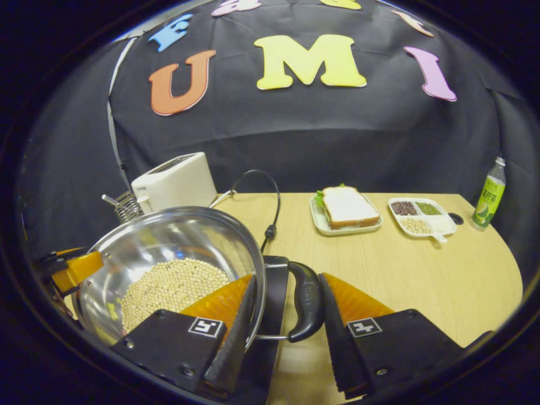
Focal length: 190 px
Is it the spot at (x=133, y=229) or the spot at (x=212, y=297) that's farther from the camera?

The spot at (x=133, y=229).

Depth of the spot at (x=282, y=198) from the viewer? No need to be exact.

Looks like 49 cm.

From this vantage point, how far off is the spot at (x=293, y=179)? No need to be exact.

Estimated at 62 cm.

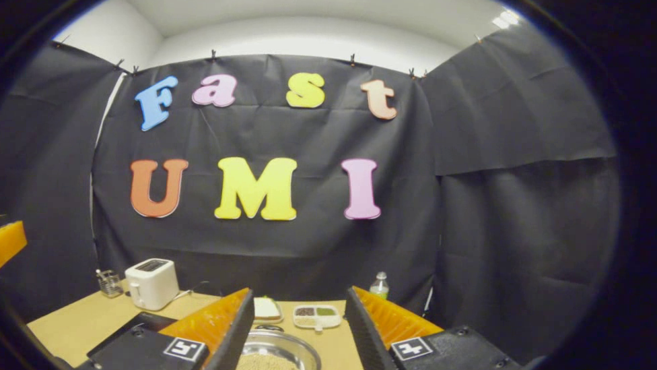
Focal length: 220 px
Depth of the spot at (x=320, y=329) from the viewer? No need to be exact.

Looks like 53 cm.

From this vantage point, how far off is the spot at (x=349, y=282)? No need to be exact.

Estimated at 92 cm.

